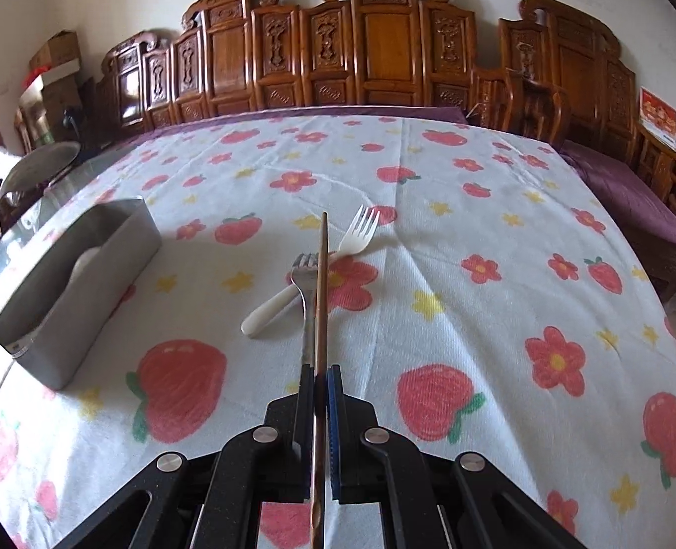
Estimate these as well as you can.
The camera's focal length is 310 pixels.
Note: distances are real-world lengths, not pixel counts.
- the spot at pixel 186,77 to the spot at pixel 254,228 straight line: 56.9 inches
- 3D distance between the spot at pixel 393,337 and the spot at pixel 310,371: 3.7 inches
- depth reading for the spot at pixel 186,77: 45.7 inches
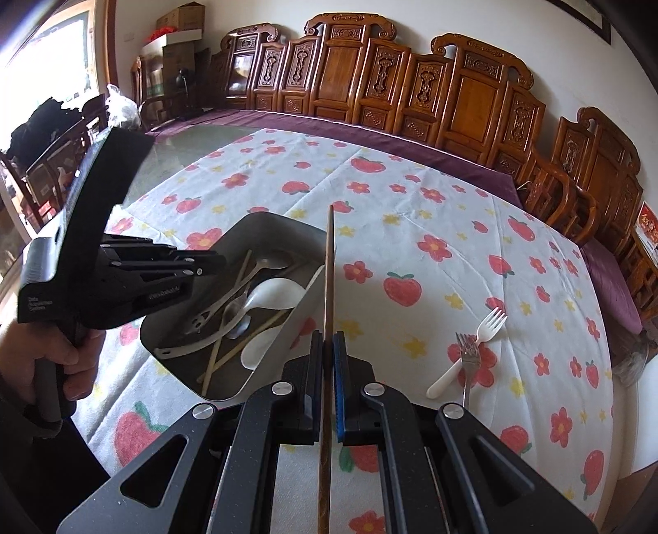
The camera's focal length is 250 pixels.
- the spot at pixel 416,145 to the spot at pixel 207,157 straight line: 34.8 inches
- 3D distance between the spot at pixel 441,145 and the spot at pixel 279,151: 34.0 inches
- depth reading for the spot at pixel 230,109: 52.2 inches
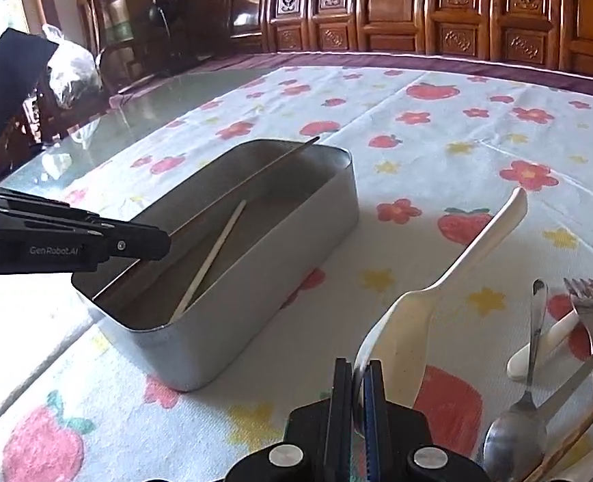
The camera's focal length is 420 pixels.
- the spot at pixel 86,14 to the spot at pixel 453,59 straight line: 70.8 inches
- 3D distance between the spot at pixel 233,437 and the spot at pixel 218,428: 0.4 inches
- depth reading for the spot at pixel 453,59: 44.7 inches
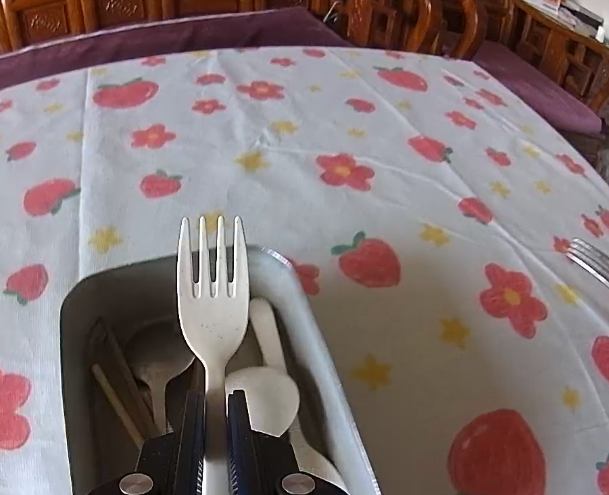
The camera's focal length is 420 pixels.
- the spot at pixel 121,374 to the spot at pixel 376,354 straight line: 6.1 inches
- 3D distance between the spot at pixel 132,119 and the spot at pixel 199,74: 5.3 inches
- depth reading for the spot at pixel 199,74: 19.4 inches
